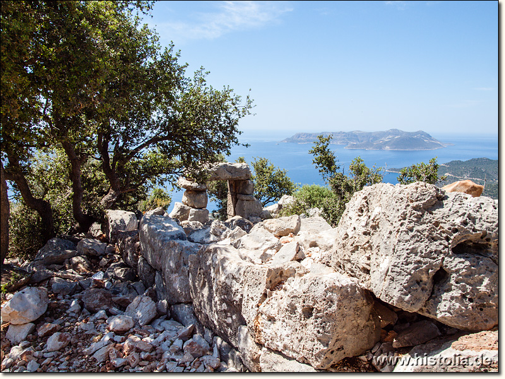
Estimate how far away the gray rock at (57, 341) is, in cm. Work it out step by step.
Edges: (46, 341), (70, 341)
Real span ≈ 34.4 cm
Span in pixels = 70 − 46 = 24 px
Focal length ≈ 320 px
Distance = focal length × real span / span in pixels = 320 × 34.4 / 24 = 458.7 cm
